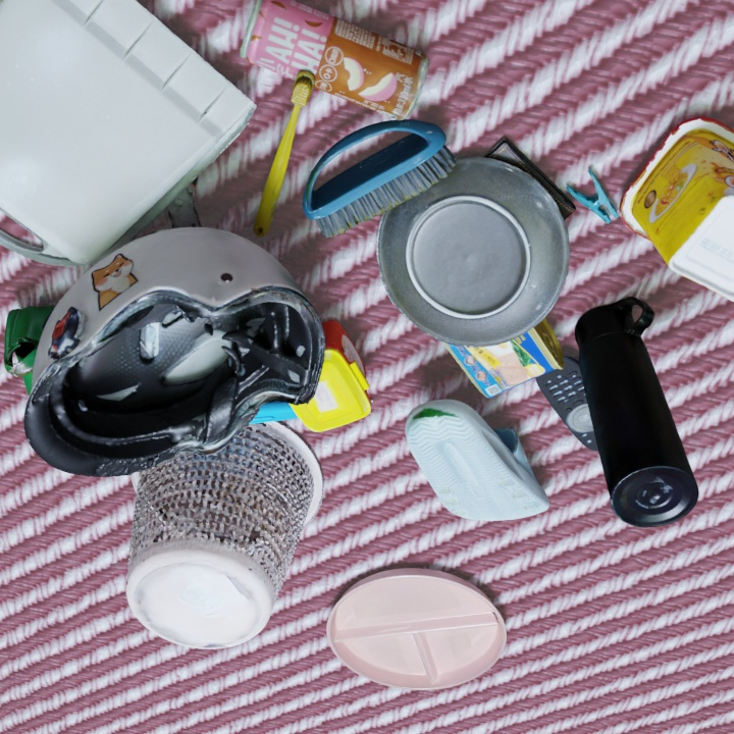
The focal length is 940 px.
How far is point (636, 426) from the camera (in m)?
0.795
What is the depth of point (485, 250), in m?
0.836
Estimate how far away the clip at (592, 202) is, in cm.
84.5
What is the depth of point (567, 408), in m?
0.961
